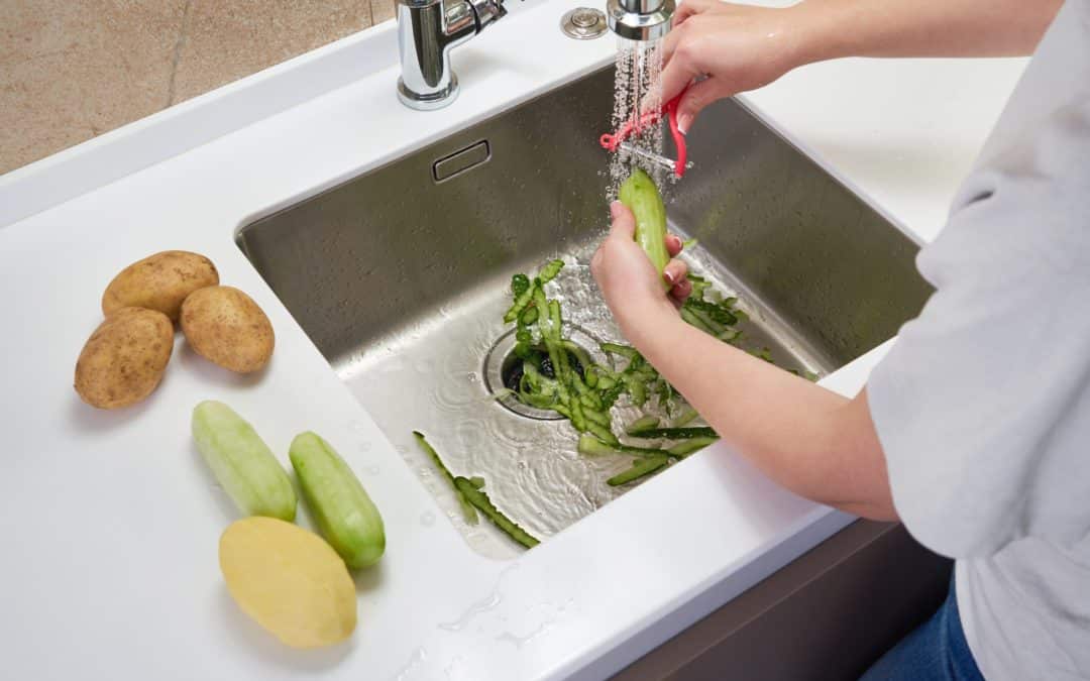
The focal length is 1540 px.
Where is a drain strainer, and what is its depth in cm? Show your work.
Location: (513, 368)
Edges: (484, 385), (600, 343)
Span in pixels = √((600 − 484)² + (385 − 343)²) = 123 px
True span ≈ 11.9 cm
Depth = focal length × true span / span in pixels = 1540 × 11.9 / 123 = 149.0 cm
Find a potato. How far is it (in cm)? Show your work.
Location: (288, 581)
Edges: (227, 529), (350, 635)
Span in pixels = √((350 − 227)² + (635 − 529)²) = 162 px
True span ≈ 10.8 cm
Depth = focal length × true span / span in pixels = 1540 × 10.8 / 162 = 102.7 cm
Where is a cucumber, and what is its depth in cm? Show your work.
Location: (338, 501)
Edges: (299, 435), (373, 563)
Span in pixels = √((373 − 299)² + (563 − 435)²) = 148 px
True span ≈ 10.4 cm
Depth = focal length × true span / span in pixels = 1540 × 10.4 / 148 = 108.2 cm
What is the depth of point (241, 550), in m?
1.037
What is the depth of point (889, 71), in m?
1.458
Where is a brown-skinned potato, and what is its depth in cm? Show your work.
Location: (159, 282)
Edges: (103, 299), (215, 266)
Span in pixels = √((215 − 103)² + (299 − 266)²) = 117 px
True span ≈ 9.0 cm
Depth = focal length × true span / span in pixels = 1540 × 9.0 / 117 = 118.5 cm
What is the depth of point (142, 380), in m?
1.152
